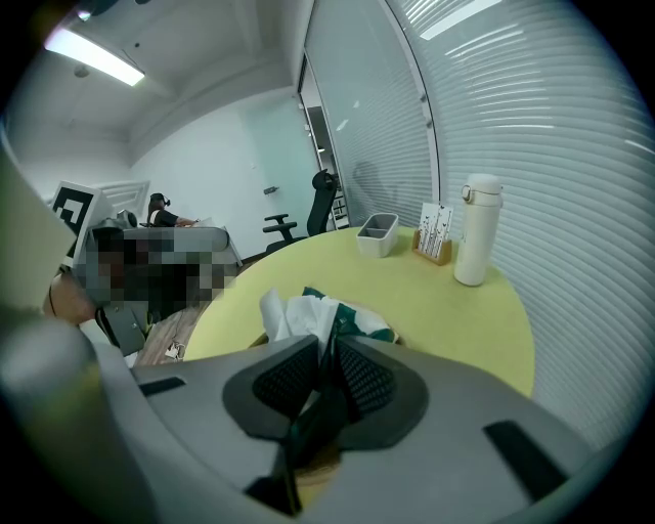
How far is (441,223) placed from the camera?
0.994 feet

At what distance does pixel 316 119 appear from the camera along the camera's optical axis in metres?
1.706

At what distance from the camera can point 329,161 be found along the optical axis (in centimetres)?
198.9

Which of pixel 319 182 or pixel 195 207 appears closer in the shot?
pixel 319 182

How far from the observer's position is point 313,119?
1.693m

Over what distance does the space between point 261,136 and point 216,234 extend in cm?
229.3

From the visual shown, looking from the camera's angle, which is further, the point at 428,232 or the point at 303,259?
the point at 303,259

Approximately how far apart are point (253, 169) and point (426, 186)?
81.57 inches

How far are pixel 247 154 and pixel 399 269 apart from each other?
2.291 meters

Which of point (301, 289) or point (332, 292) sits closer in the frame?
point (332, 292)

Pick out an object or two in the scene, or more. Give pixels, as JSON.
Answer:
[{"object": "tissue", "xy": [293, 312]}, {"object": "box", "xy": [257, 339]}, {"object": "green wrapper", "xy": [361, 314]}]

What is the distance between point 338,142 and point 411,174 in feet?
2.738

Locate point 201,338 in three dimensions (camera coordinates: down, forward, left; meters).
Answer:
(0.188, 0.275, 0.302)

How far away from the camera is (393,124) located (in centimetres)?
51.2

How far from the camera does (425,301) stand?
250 mm

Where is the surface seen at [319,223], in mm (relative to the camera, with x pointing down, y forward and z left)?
(-274, 1184, 77)

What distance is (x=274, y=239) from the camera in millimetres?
2191

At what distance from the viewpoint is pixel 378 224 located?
18.79 inches
